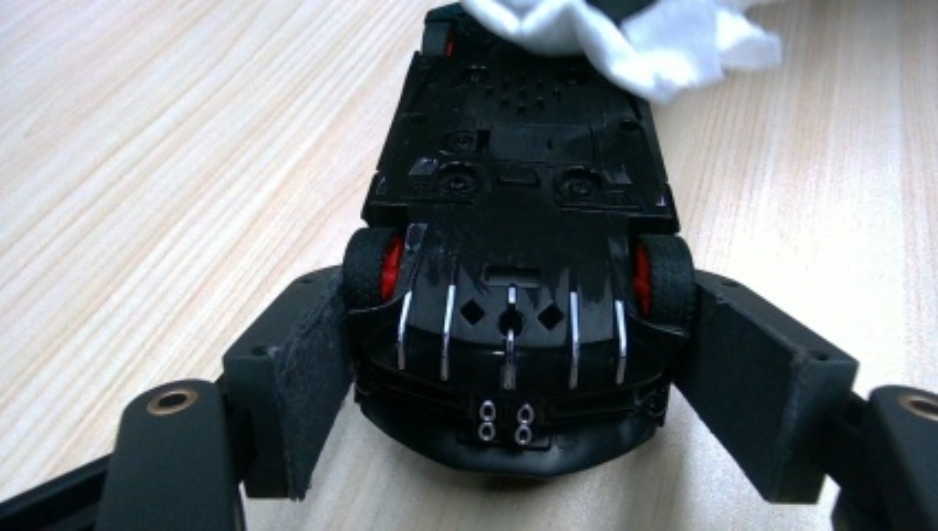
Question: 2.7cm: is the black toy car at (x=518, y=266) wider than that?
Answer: yes

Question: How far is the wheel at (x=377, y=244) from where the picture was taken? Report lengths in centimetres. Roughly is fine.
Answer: 8cm

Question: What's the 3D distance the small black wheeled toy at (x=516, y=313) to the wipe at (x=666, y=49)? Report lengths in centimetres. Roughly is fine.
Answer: 9cm

